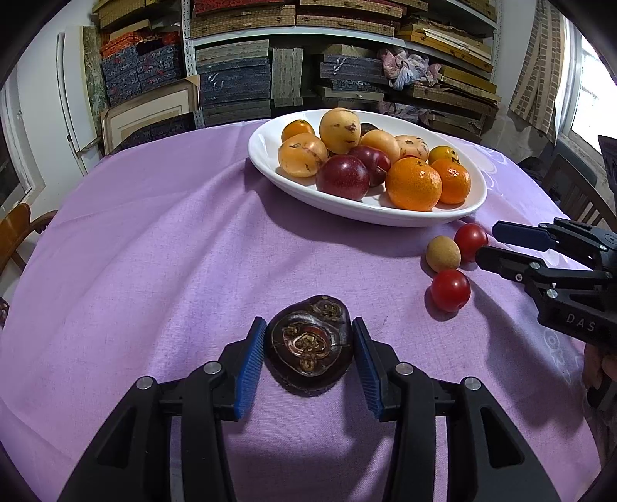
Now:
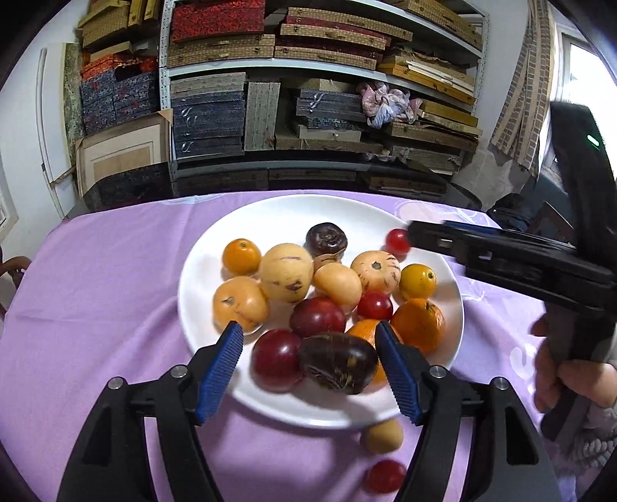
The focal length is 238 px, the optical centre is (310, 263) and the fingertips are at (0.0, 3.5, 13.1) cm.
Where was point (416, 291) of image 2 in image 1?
[443, 160]
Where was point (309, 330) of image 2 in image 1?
[364, 160]
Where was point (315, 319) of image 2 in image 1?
[367, 154]
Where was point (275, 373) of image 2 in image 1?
[341, 179]
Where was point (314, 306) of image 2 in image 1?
[365, 148]
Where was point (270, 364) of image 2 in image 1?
[337, 172]
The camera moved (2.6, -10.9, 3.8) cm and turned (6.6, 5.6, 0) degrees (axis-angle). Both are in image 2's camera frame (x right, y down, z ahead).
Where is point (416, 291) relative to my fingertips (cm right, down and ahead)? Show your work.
Same point in image 1: (443, 160)
Lens distortion: too large to triangulate
Estimated depth ≈ 19.4 cm
Right of the camera ≈ 9.4 cm
Down from the camera ≈ 2.5 cm
From the fingertips = (right, down, depth) − fingertips = (9.4, 2.5, 19.4) − (0.0, 3.5, 13.1) = (9.4, -1.0, 6.3) cm
Is that point where the fingertips would close? no
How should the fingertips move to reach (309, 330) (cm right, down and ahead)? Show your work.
Same point in image 1: (364, 160)
Lens distortion: too large to triangulate
Estimated depth ≈ 15.4 cm
Right of the camera ≈ 0.0 cm
Down from the camera ≈ 4.5 cm
From the fingertips = (right, down, depth) − fingertips = (0.0, 4.5, 15.4) − (0.0, 3.5, 13.1) = (0.0, 1.0, 2.3) cm
Is that point where the fingertips would close? no
